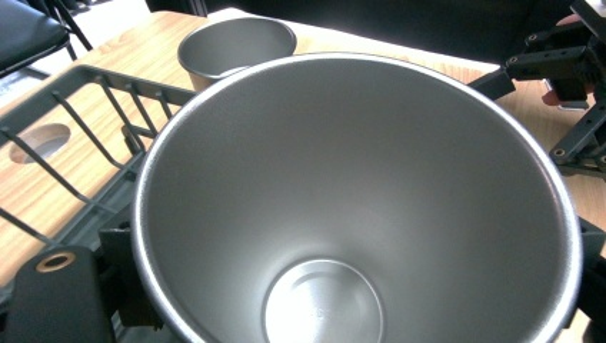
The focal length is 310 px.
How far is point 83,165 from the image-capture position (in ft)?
0.844

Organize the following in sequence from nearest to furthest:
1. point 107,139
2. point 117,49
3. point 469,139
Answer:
1. point 469,139
2. point 107,139
3. point 117,49

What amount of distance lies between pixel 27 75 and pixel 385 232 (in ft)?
6.298

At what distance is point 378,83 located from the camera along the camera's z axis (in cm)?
8.2

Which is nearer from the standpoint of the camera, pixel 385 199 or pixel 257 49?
pixel 385 199

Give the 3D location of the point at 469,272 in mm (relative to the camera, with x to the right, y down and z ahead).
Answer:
(40, 24, 75)

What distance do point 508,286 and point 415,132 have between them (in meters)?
0.042

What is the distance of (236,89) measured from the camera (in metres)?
0.073

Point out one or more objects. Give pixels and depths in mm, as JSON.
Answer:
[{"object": "held cup", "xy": [236, 42], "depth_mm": 239}]

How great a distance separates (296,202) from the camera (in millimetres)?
102

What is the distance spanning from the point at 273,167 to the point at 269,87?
0.024m

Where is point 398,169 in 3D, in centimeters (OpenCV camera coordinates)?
(2.8, -0.1, 9.3)

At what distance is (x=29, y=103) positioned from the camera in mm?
145

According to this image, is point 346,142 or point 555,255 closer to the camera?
point 555,255

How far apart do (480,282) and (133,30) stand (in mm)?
468

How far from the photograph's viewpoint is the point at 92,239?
0.560ft

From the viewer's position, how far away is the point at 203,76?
0.181m

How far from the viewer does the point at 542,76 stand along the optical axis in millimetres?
227
